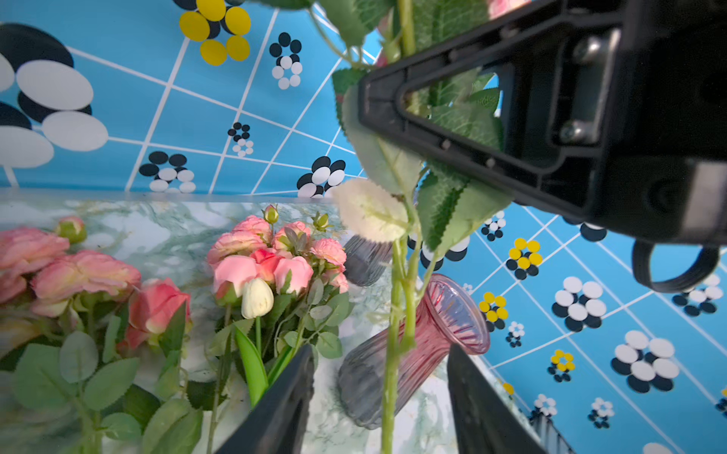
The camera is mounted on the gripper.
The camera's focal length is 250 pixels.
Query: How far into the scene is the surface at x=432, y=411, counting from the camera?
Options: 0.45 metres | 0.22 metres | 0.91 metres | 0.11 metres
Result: 0.45 metres
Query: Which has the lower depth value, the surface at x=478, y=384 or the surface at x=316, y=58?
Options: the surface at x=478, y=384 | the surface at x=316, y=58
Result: the surface at x=478, y=384
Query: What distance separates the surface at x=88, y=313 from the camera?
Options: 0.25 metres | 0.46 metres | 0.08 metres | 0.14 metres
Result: 0.25 metres
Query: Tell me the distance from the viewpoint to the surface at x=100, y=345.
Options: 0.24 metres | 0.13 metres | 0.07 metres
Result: 0.24 metres
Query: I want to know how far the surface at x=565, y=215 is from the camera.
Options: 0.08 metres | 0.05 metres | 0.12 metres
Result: 0.08 metres
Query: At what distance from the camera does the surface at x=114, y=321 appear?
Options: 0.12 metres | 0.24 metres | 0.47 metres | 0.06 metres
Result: 0.24 metres
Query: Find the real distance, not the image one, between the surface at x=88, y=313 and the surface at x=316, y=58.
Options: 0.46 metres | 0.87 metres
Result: 0.46 metres
